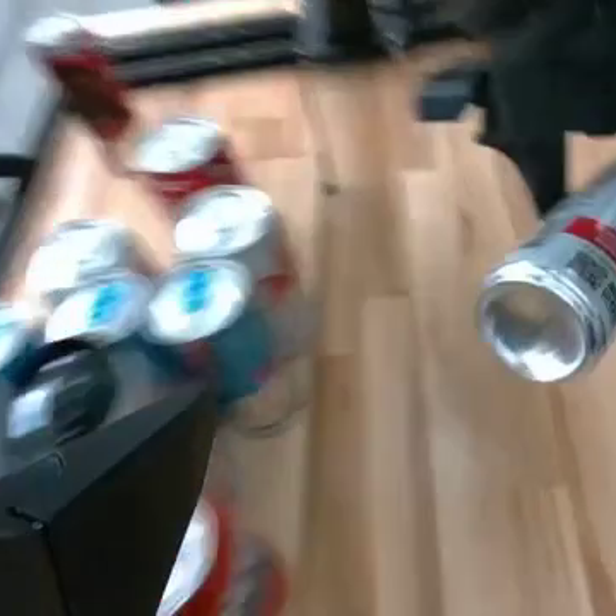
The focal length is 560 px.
<question>open gripper how much for the silver-topped can located at (207, 322)?</question>
<answer>5.4 centimetres</answer>
<question>The silver-topped can located at (207, 322): how long?</question>
<answer>7.6 centimetres</answer>
<question>Which is nearer to us in this shot, the silver-topped can located at (207, 322) or the silver can located at (565, 290)?</question>
<answer>the silver can</answer>
<question>please estimate depth for the red can located at (185, 165)</question>
<answer>34.8 centimetres</answer>
